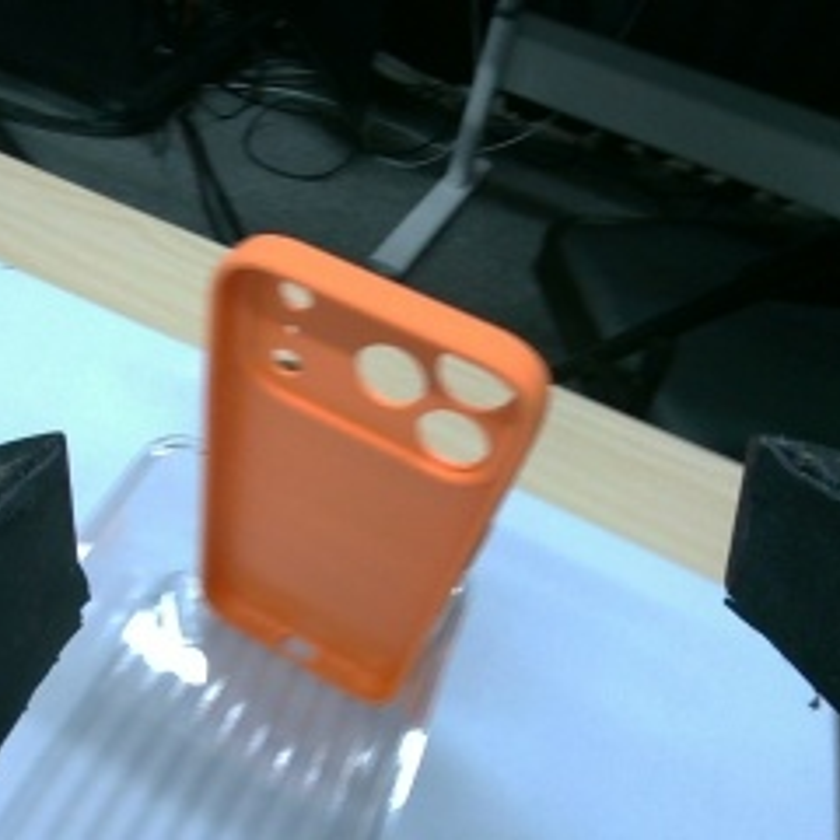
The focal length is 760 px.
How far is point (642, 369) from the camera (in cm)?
70.1
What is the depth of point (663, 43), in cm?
146.2
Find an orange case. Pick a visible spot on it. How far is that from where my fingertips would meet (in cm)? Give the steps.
Where the fingertips would meet: at (393, 476), depth ≈ 11.2 cm
Orange case: at (355, 498), depth ≈ 19.8 cm
Forward = object depth − fingertip depth = 19.8 − 11.2 = 8.6 cm
Right of the fingertips ≈ -0.3 cm
Down from the fingertips ≈ 1.2 cm
Distance = √(forward² + right² + down²) = √(8.6² + (-0.3)² + 1.2²) = 8.7 cm
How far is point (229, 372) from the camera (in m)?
0.185
